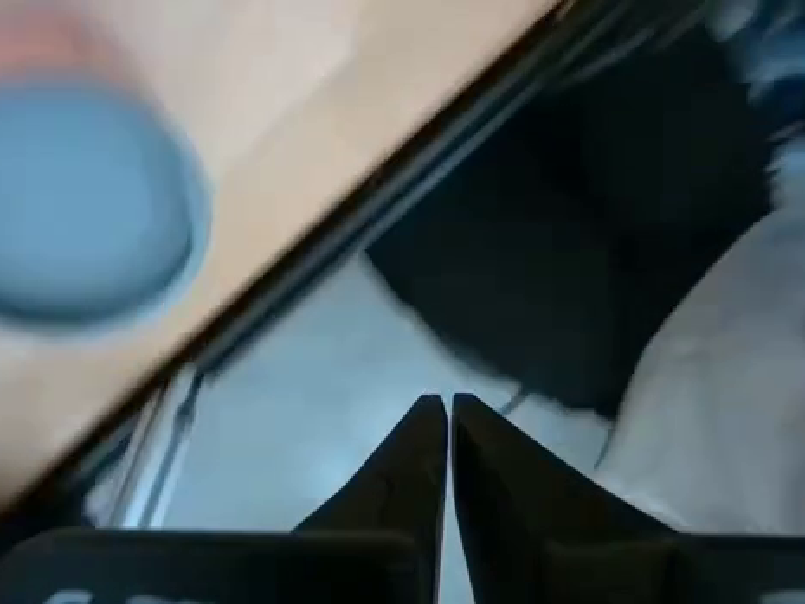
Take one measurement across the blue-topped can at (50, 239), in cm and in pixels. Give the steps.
Actual size ≈ 10.0 cm
Edge pixels: (20, 77), (67, 329)
Size in the image = √((67 − 20)² + (329 − 77)²) = 256 px
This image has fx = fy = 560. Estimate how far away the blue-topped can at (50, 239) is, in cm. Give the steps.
Distance from the camera = focal length × actual size / size in the image = 560 × 10.0 / 256 = 21.9 cm
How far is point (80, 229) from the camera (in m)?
0.22
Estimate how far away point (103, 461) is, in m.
0.27
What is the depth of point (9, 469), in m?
0.27
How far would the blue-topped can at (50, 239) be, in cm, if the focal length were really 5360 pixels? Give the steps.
Distance from the camera = focal length × actual size / size in the image = 5360 × 10.0 / 256 = 209.4 cm
